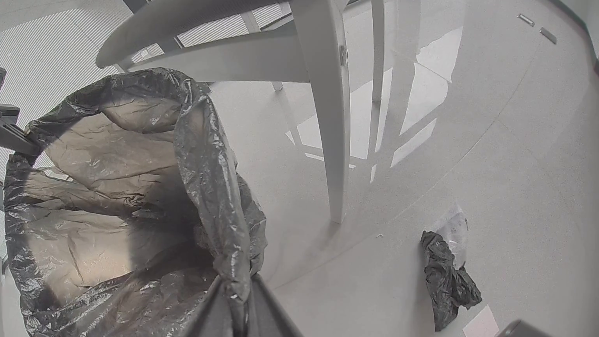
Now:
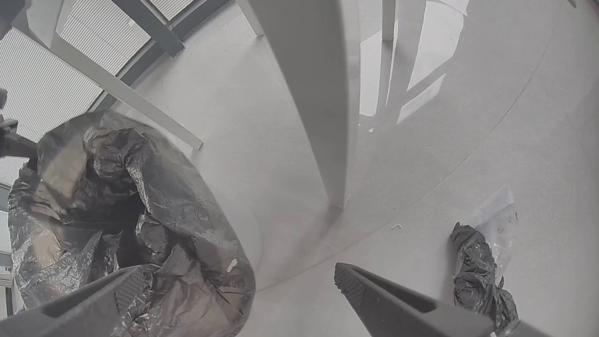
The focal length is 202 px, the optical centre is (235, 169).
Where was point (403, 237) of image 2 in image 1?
[384, 243]
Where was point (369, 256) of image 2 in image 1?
[361, 257]
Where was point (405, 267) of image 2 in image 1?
[387, 264]
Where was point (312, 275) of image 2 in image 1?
[318, 272]
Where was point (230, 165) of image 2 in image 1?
[254, 191]
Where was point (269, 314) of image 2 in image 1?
[285, 306]
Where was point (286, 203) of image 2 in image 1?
[298, 220]
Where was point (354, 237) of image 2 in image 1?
[349, 244]
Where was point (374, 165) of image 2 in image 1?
[363, 193]
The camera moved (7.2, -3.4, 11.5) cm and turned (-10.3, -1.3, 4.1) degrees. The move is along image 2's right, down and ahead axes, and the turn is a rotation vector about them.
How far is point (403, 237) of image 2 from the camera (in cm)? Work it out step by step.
Match in image 1: (384, 243)
Lens distortion: too large to triangulate
Estimated depth ~ 22.6 cm
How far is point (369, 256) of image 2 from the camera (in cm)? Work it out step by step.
Match in image 1: (361, 257)
Lens distortion: too large to triangulate
Estimated depth ~ 24.4 cm
